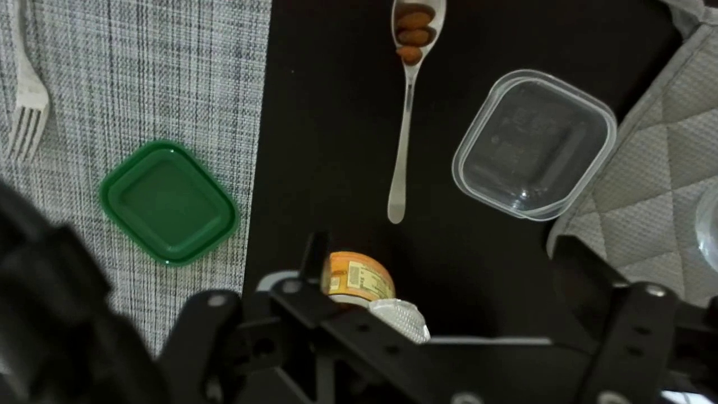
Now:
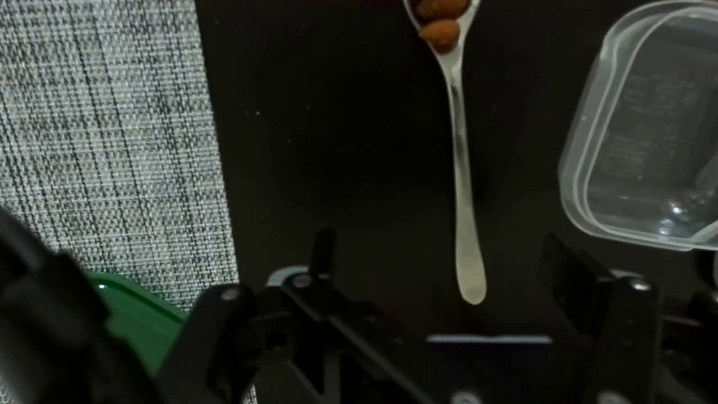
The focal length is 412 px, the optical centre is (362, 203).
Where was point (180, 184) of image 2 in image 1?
[236, 102]
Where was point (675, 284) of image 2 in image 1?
[524, 246]
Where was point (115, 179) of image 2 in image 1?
[198, 88]
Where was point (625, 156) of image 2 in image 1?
[506, 155]
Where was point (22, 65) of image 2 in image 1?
[164, 8]
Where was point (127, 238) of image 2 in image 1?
[195, 126]
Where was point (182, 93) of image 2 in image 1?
[251, 48]
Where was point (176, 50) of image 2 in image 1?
[254, 23]
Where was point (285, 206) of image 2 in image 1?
[294, 132]
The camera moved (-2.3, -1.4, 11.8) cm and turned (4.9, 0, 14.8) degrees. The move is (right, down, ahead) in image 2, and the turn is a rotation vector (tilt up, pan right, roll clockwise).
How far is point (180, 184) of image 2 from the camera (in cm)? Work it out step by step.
Match in image 1: (236, 102)
Lens distortion: small
With the camera's turn undone = (236, 102) rotated by (-4.9, 0, -14.8) degrees = (221, 173)
Parallax in x = 221 - 180 = 41 px
Pixels from centre = 221 - 362 = -141 px
Depth = (focal length * move right - pixels from centre * move ahead) / parallax = (412 * (-2.3) - (-141) * 11.8) / 41 = (-947.6 - (-1663.8)) / 41 = 716.2 / 41 = 17.5 cm
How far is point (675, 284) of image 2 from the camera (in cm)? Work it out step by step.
Match in image 1: (524, 246)
Lens distortion: small
With the camera's turn undone = (524, 246) rotated by (-4.9, 0, -14.8) degrees = (536, 238)
Parallax in x = 536 - 675 = -139 px
Pixels from centre = 536 - 362 = 174 px
Depth = (focal length * move right - pixels from centre * move ahead) / parallax = (412 * (-2.3) - 174 * 11.8) / (-139) = (-947.6 - 2053.2) / (-139) = -3000.8 / (-139) = 21.6 cm
